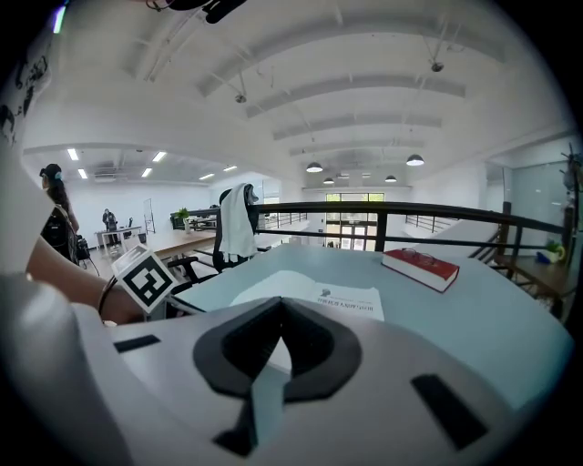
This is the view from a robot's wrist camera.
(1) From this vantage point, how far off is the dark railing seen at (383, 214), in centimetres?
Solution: It's 77.2 cm away.
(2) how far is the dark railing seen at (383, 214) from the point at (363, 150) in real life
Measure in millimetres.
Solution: roughly 5273 mm
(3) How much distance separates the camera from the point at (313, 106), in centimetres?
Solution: That's 277.8 cm.
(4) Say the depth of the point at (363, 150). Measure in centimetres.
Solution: 444.7 cm or so.
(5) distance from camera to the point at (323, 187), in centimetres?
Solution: Estimated at 616.5 cm.
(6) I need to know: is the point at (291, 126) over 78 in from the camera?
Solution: yes
